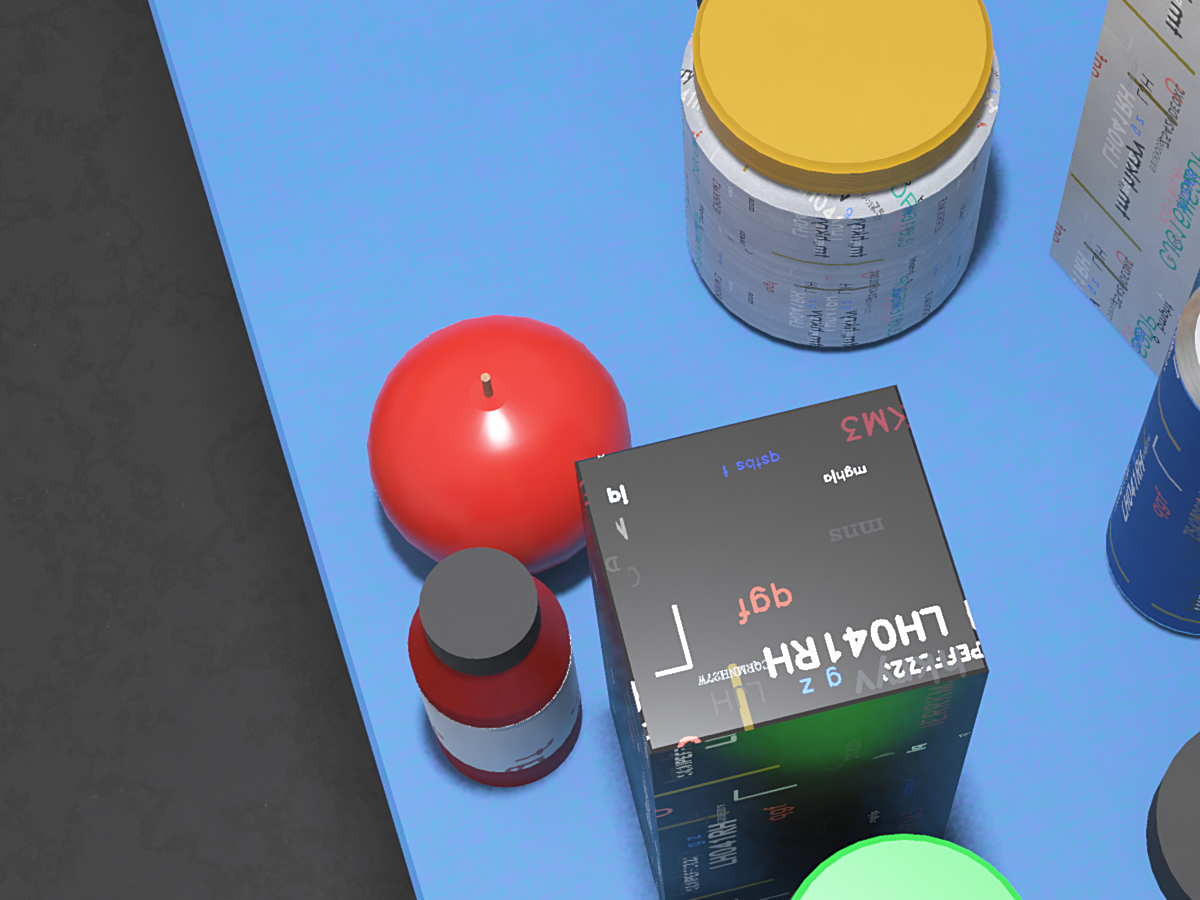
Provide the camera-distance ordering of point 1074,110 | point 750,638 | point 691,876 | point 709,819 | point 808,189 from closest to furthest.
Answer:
point 750,638 < point 709,819 < point 691,876 < point 808,189 < point 1074,110

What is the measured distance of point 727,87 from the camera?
67.4 cm

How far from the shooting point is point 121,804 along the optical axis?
1.59 metres

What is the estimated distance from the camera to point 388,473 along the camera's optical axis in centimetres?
68.9

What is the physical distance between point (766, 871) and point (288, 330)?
9.36 inches

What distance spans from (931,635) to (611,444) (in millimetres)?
175

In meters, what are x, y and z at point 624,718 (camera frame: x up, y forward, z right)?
(-0.066, 0.620, 0.006)

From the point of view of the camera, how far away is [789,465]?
55.1 cm

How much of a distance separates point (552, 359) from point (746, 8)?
10.9 cm

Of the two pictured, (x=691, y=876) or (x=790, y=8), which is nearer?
(x=691, y=876)

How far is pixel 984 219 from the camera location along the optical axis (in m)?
0.77

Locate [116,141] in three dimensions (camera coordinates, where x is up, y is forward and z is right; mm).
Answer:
(221, 1792, -346)

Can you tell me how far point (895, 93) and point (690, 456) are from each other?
6.42 inches

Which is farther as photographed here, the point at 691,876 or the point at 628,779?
the point at 628,779

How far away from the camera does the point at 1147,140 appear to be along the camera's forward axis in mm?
666

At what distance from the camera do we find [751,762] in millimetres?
549

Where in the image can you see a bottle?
(495, 668)

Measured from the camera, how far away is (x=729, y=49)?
2.227 ft

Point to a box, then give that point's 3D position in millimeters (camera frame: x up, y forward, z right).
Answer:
[780,642], at (-41, 534, 39)
